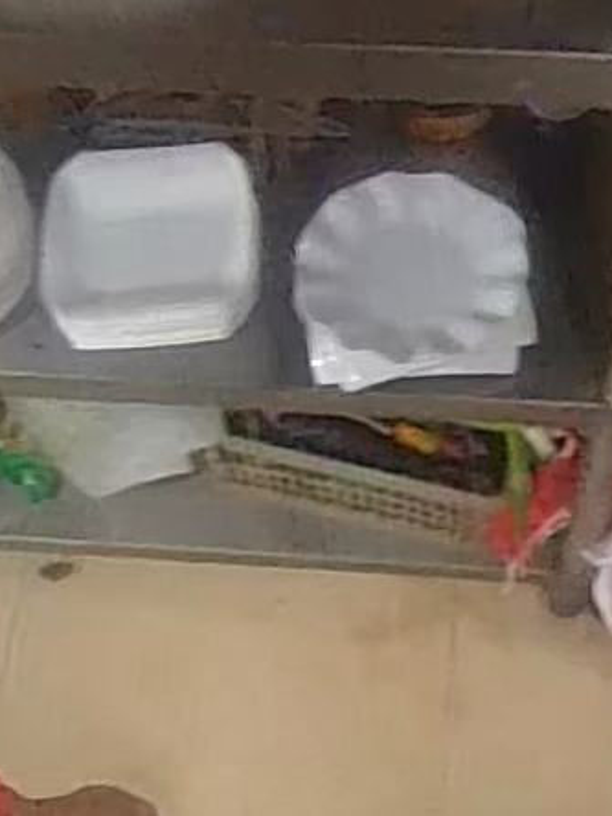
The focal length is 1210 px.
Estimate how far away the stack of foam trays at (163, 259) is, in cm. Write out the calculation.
Edge pixels: (39, 245), (261, 245)
Actual span ≈ 20.9 cm
Span in pixels = 261 - 39 = 222 px
Depth = focal length · actual span / span in pixels = 1210 · 20.9 / 222 = 113.9 cm
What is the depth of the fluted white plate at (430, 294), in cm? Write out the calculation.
Edge pixels: (292, 281), (528, 281)
Actual span ≈ 22.2 cm
Span in pixels = 528 - 292 = 236 px
Depth = focal length · actual span / span in pixels = 1210 · 22.2 / 236 = 113.8 cm
